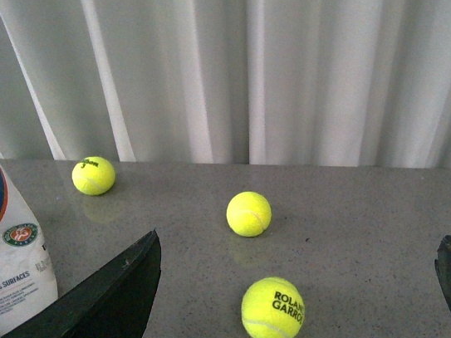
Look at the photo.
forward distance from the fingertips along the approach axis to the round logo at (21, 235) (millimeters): 170
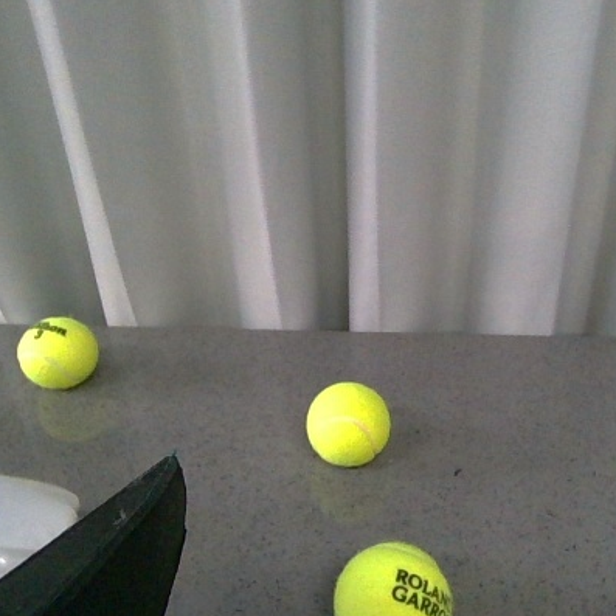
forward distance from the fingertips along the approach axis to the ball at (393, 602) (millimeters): 140
